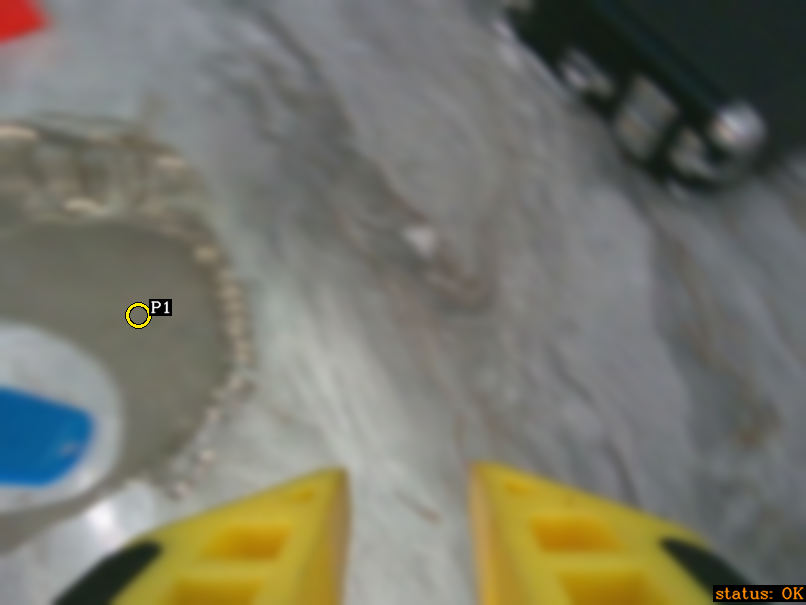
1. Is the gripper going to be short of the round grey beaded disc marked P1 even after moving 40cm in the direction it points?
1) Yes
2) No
2
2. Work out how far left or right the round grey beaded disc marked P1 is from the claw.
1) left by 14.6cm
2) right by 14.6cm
1
